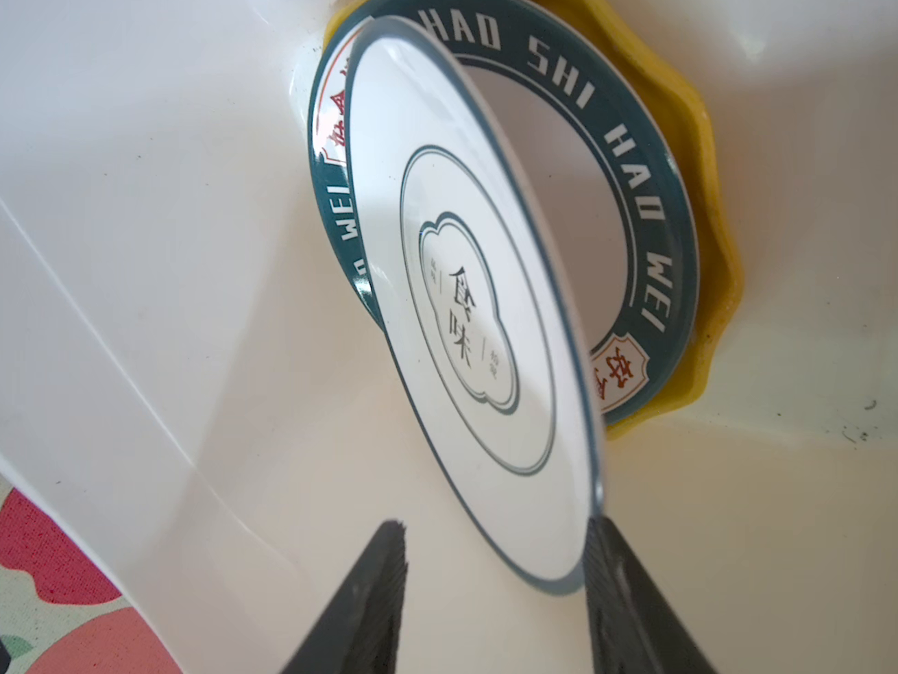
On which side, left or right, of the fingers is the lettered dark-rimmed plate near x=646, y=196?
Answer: Right
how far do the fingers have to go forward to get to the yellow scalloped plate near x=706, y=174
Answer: 71 mm
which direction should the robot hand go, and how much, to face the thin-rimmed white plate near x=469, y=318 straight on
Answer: 6 mm to the left, then 24 mm up
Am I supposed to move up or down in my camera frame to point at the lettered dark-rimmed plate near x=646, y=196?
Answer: Up
